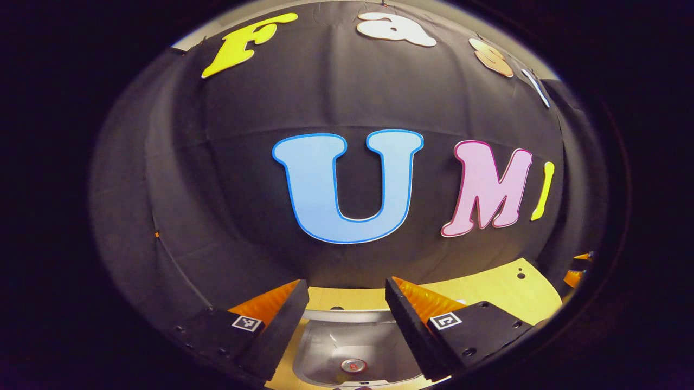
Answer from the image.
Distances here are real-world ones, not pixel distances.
Next, the distance between the spot at pixel (246,229) and the spot at pixel (280,176).
=> 22.4 cm
Looking at this photo, what's the depth of the spot at pixel (280,176)?
=> 37.1 cm
From the camera, how far is the spot at pixel (246,229)?
=> 44.2 cm
